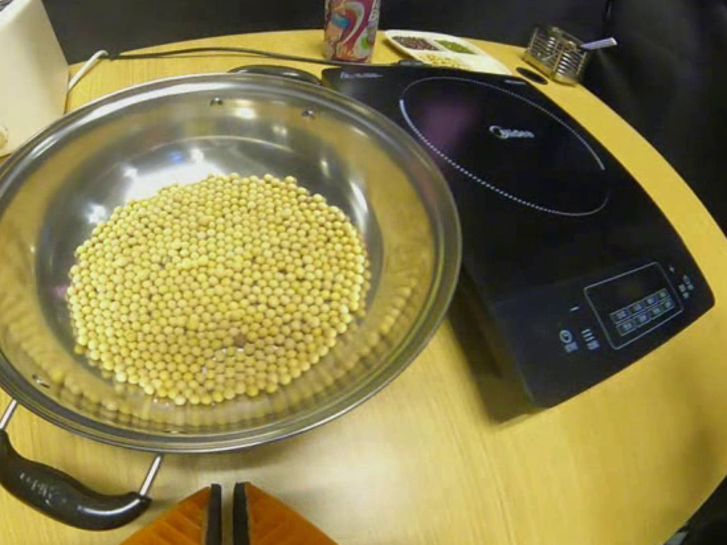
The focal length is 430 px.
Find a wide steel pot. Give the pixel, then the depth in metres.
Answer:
(208,255), 0.240 metres

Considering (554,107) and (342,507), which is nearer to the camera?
(342,507)

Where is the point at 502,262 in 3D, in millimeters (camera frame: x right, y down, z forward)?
(77, -7, 223)

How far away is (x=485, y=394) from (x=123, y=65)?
52.5cm

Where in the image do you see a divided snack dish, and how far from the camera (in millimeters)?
(446, 50), 509 millimeters

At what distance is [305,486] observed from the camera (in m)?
0.180

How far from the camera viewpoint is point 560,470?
21.2 centimetres

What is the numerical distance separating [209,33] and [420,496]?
62.0 cm

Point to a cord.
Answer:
(228, 49)

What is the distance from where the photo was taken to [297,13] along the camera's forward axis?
1.653 feet

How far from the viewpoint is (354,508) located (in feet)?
0.585

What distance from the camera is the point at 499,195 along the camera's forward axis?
0.847ft

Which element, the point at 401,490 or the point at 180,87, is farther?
the point at 180,87

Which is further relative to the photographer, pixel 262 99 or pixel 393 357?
pixel 262 99

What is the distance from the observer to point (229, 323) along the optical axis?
0.713 ft

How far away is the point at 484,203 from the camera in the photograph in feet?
0.821

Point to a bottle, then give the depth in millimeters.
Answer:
[352, 4], 375 millimeters

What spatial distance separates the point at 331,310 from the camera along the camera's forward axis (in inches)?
9.13

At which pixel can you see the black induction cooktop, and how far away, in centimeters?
(533, 196), 26.5 centimeters

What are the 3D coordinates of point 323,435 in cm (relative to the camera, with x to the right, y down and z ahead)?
(-1.7, 9.2, 19.8)

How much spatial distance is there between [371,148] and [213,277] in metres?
0.128

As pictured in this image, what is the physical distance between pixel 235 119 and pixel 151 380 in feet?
0.650

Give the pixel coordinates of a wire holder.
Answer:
(559, 53)
